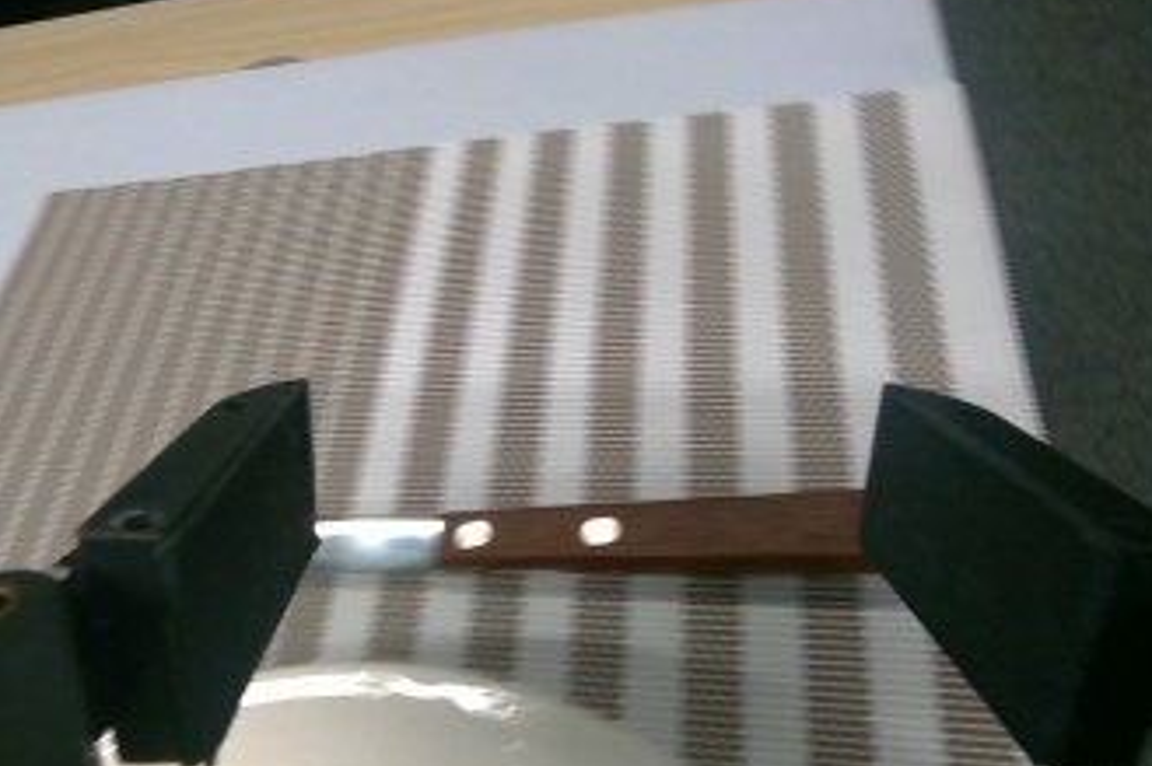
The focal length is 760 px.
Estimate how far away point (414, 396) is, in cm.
19.8
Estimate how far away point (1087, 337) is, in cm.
87.3
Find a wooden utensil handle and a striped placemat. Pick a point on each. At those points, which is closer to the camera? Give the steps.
Wooden utensil handle: at (789, 533), depth ≈ 15.4 cm
Striped placemat: at (600, 313), depth ≈ 19.8 cm
Comparison: 15.4 < 19.8
Answer: wooden utensil handle
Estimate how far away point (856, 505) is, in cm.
15.3
